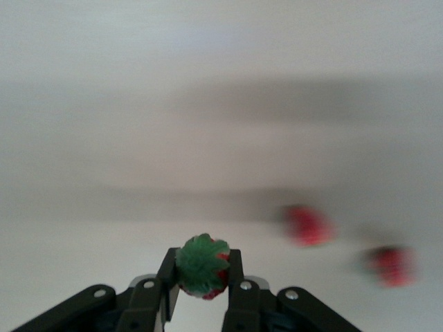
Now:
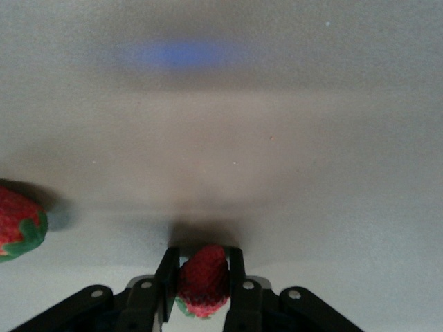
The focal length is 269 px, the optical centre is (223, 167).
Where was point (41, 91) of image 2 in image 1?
[356, 157]
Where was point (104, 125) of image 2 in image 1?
[378, 174]
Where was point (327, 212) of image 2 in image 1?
out of view
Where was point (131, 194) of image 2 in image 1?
[374, 212]
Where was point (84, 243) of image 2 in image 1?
[331, 242]
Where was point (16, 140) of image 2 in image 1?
[330, 180]
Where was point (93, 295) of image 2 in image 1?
on the gripper
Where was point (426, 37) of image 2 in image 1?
out of view
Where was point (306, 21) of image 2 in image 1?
out of view
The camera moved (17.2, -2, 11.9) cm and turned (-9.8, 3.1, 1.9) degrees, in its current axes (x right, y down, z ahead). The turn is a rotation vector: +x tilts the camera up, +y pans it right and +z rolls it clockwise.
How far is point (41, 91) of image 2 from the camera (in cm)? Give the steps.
In image 1: (356, 157)
Lens distortion: small
Corrected for the turn = (356, 157) rotated by (9.8, -3.1, -1.9) degrees = (340, 107)
Shift in x = 340 - 41 = 299 px
Pixels from centre = 340 - 223 = 117 px
Depth = (focal length · move right - pixels from centre · move ahead) / shift = (269 · 17.2 - 117 · 11.9) / 299 = (4626.8 - 1392.3) / 299 = 3234.5 / 299 = 10.8 cm
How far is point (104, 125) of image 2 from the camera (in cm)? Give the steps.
In image 1: (378, 174)
Lens distortion: small
Corrected for the turn = (378, 174) rotated by (9.8, -3.1, -1.9) degrees = (360, 123)
Shift in x = 360 - 104 = 256 px
Pixels from centre = 360 - 223 = 137 px
Depth = (focal length · move right - pixels from centre · move ahead) / shift = (269 · 17.2 - 137 · 11.9) / 256 = (4626.8 - 1630.3) / 256 = 2996.5 / 256 = 11.7 cm
